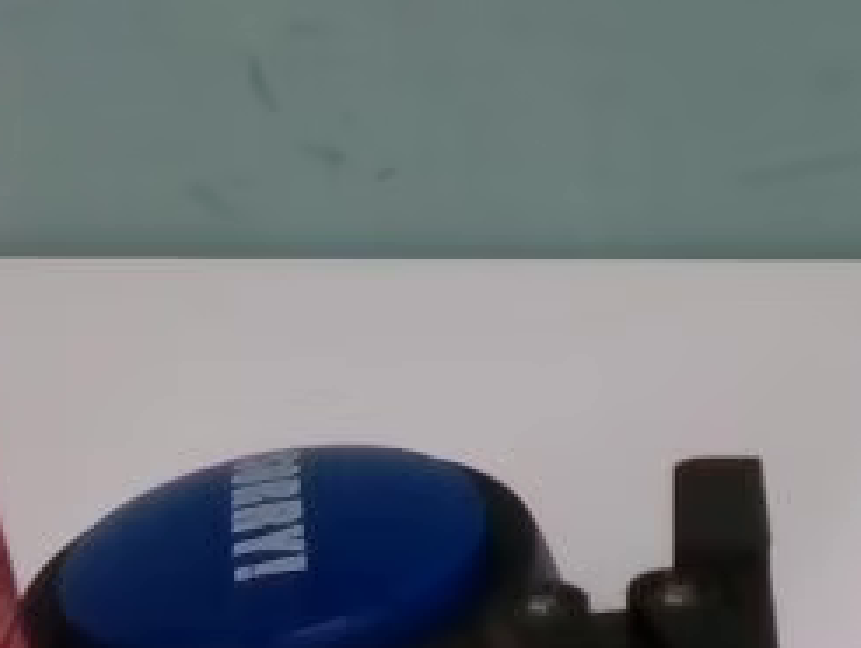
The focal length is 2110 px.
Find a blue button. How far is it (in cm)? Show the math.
Pixel: (271, 572)
Edge pixels: (70, 629), (486, 516)
Size in the image = sqrt((486 - 70)^2 + (629 - 516)^2) = 431 px
True size ≈ 6.2 cm
Depth = focal length * true size / size in the image = 2110 * 6.2 / 431 = 30.4 cm
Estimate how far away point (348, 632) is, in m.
0.294
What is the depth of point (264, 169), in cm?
55.0
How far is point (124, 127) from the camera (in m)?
0.557
